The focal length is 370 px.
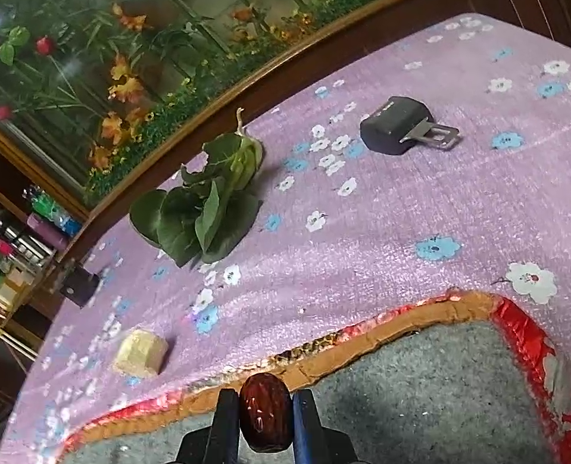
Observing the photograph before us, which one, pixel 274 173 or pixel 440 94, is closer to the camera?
pixel 440 94

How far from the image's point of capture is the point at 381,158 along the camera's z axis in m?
0.29

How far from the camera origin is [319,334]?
0.19 metres

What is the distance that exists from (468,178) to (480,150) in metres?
0.03

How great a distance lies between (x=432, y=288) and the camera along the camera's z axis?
0.17m

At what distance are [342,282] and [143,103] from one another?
130.3cm

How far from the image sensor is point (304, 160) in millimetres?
378

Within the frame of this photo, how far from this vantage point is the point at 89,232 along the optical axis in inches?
58.32

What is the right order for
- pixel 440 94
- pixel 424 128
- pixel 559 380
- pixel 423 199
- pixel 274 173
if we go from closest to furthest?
pixel 559 380
pixel 423 199
pixel 424 128
pixel 440 94
pixel 274 173

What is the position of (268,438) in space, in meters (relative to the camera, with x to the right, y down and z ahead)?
(-0.004, 0.062, 0.099)

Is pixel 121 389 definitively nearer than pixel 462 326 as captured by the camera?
No

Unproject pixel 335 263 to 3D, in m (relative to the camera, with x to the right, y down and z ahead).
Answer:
(0.032, 0.020, 0.231)

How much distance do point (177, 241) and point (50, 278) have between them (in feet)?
4.88

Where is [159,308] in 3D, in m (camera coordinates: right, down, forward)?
(-0.124, 0.073, 0.342)

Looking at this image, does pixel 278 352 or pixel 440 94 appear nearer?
pixel 278 352

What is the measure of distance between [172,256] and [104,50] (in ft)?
3.92

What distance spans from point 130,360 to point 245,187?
9.18 inches

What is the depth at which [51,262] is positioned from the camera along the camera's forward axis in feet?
4.92

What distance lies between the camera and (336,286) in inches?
8.54

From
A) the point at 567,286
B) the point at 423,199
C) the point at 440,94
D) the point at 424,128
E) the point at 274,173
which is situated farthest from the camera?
the point at 274,173

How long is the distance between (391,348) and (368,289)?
0.177ft

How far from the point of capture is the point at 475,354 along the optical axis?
121 millimetres

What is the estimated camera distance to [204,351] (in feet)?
0.81
